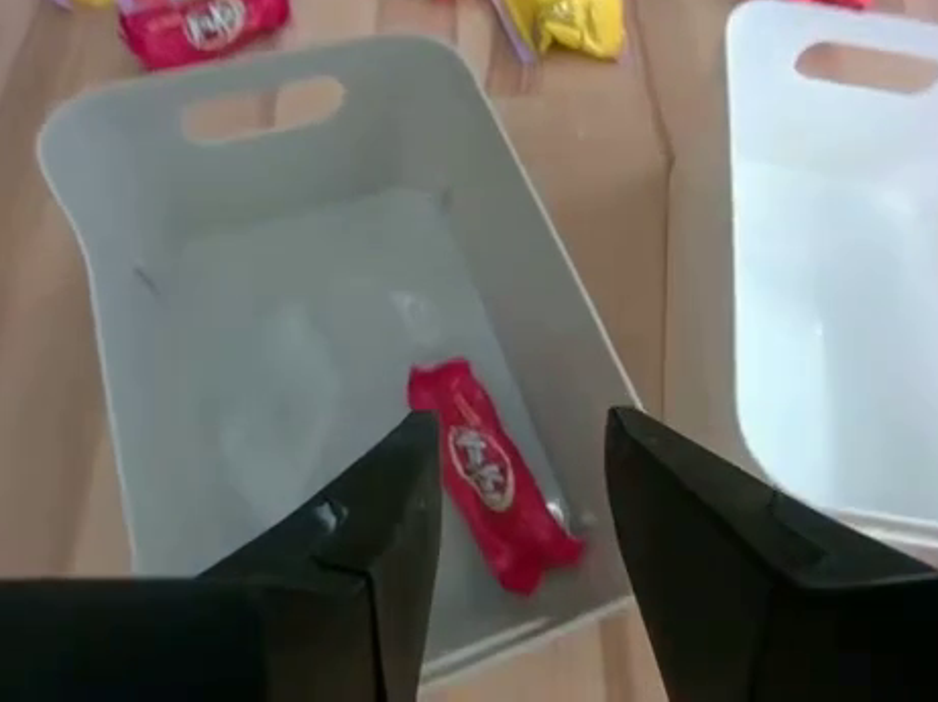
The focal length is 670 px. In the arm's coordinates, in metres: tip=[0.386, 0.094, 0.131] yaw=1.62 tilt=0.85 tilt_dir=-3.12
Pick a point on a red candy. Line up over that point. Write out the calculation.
Red candy: at (489, 503)
Going straight down, the gripper lands at: (499, 562)
Gap right in the picture ~ -0.003 m
Gap up in the picture ~ 0.019 m
Picture right, in the arm's axes = (cos(yaw), sin(yaw)) = (cos(1.62), sin(1.62)) = (-0.049, 0.999)
Picture up, in the arm's axes = (-sin(yaw), cos(yaw)) = (-0.999, -0.049)
Move = gap right * picture right + gap up * picture up = -0.003 * (-0.049, 0.999) + 0.019 * (-0.999, -0.049) = (-0.019, -0.004) m
Goal = tip + move = (0.386, 0.094) + (-0.019, -0.004) = (0.367, 0.090) m
Length of the move = sqrt((-0.019)**2 + (-0.004)**2) = 0.019 m
Lined up to begin with (within 0.02 m)? 0.019 < 0.02, so yes
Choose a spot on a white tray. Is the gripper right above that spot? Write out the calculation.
White tray: at (906, 235)
Going straight down, the gripper lands at: (499, 562)
Gap right in the picture ~ 0.192 m
Gap up in the picture ~ 0.149 m
Picture right, in the arm's axes = (cos(yaw), sin(yaw)) = (cos(1.62), sin(1.62)) = (-0.049, 0.999)
Picture up, in the arm's axes = (-sin(yaw), cos(yaw)) = (-0.999, -0.049)
Move = gap right * picture right + gap up * picture up = 0.192 * (-0.049, 0.999) + 0.149 * (-0.999, -0.049) = (-0.158, 0.185) m
Goal = tip + move = (0.386, 0.094) + (-0.158, 0.185) = (0.228, 0.279) m
Length of the move = sqrt((-0.158)**2 + 0.185**2) = 0.243 m
Lined up (within 0.02 m)? 0.243 >= 0.02, so no
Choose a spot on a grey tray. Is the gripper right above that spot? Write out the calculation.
Grey tray: at (196, 294)
Going straight down, the gripper lands at: (499, 562)
Gap right in the picture ~ -0.118 m
Gap up in the picture ~ 0.102 m
Picture right, in the arm's axes = (cos(yaw), sin(yaw)) = (cos(1.62), sin(1.62)) = (-0.049, 0.999)
Picture up, in the arm's axes = (-sin(yaw), cos(yaw)) = (-0.999, -0.049)
Move = gap right * picture right + gap up * picture up = -0.118 * (-0.049, 0.999) + 0.102 * (-0.999, -0.049) = (-0.096, -0.123) m
Goal = tip + move = (0.386, 0.094) + (-0.096, -0.123) = (0.290, -0.029) m
Length of the move = sqrt((-0.096)**2 + (-0.123)**2) = 0.156 m
Lined up (within 0.02 m)? 0.156 >= 0.02, so no
